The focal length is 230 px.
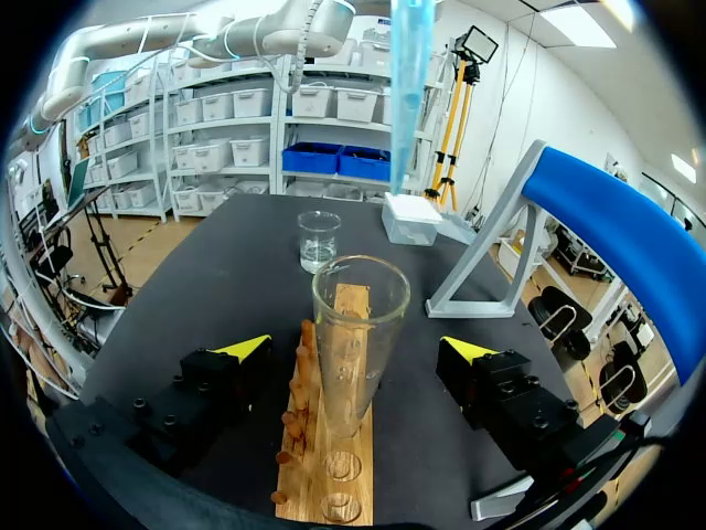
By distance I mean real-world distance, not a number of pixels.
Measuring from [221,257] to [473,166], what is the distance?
2.45 m

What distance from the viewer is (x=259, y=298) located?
1.011 feet

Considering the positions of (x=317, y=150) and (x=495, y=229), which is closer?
(x=495, y=229)

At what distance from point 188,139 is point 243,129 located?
0.73 metres

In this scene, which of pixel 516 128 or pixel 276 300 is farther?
pixel 516 128

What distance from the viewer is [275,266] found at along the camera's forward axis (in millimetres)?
371

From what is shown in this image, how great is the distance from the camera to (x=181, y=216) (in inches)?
75.98

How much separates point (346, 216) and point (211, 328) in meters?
0.40

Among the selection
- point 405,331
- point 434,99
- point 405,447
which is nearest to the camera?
point 405,447

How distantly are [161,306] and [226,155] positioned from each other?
1.83m

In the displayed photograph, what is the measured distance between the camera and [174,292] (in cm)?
28.0

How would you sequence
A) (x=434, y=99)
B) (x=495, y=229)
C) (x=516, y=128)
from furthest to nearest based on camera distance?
(x=516, y=128) → (x=434, y=99) → (x=495, y=229)

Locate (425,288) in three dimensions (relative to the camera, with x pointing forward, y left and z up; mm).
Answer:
(372, -111, -50)

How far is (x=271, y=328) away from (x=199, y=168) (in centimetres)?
190.7

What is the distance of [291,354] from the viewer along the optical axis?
0.24m

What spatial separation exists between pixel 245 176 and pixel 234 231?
1832 millimetres

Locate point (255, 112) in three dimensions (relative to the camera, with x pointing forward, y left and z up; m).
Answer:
(1.405, 0.786, 1.121)

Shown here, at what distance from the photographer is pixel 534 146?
0.18 m

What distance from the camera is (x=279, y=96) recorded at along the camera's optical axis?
4.309ft

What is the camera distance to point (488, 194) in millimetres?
2267

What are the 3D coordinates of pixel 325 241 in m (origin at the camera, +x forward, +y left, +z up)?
(0.335, 0.046, 0.025)

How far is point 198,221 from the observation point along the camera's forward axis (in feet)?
6.21

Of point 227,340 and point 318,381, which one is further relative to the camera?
point 227,340
